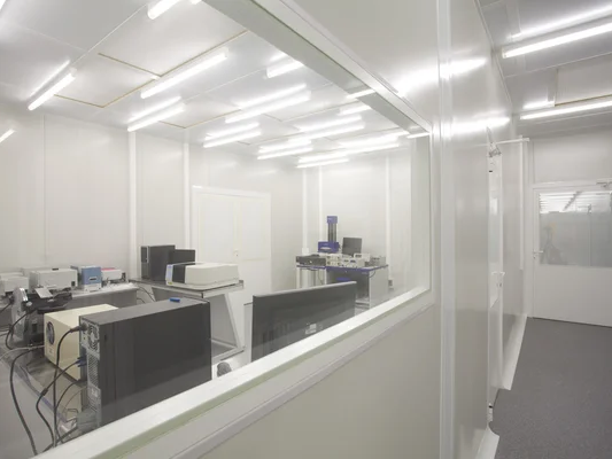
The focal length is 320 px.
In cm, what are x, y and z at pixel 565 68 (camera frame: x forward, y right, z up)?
(333, 265, 165)

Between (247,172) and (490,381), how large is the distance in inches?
192

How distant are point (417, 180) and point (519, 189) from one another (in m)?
3.90

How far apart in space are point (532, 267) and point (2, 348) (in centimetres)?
678

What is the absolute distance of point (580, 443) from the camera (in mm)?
2400

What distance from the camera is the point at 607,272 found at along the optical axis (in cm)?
504

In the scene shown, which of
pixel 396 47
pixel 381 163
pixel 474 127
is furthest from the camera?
pixel 381 163

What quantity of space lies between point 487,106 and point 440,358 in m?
2.14

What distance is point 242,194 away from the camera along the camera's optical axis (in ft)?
19.6

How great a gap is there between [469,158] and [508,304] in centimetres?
257

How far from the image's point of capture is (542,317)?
216 inches

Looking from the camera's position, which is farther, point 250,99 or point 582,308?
point 582,308

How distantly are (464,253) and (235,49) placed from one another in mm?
2335

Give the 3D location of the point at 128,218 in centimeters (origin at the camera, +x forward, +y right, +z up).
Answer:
(452, -257, 16)

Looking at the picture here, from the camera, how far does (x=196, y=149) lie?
5.41 metres

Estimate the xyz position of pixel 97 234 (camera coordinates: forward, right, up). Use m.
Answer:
(4.02, -2.69, -0.06)

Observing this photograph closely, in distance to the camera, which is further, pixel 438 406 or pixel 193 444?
pixel 438 406

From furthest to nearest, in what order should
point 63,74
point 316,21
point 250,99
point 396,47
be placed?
point 250,99 > point 63,74 > point 396,47 > point 316,21

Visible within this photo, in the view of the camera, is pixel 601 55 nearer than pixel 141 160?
Yes

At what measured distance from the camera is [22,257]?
232 centimetres

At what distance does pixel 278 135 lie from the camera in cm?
504

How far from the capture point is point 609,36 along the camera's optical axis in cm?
269

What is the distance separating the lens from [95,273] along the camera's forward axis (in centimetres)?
344
